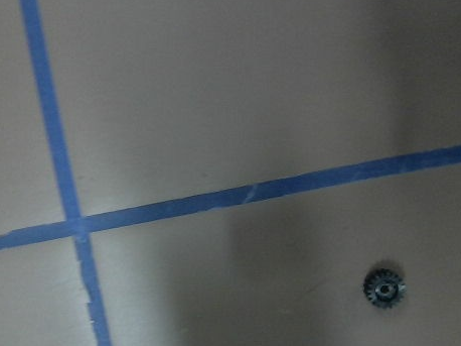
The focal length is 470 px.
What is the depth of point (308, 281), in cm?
27.8
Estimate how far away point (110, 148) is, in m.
0.271
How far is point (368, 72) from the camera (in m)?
0.258
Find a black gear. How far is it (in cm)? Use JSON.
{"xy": [383, 286], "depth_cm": 27.5}
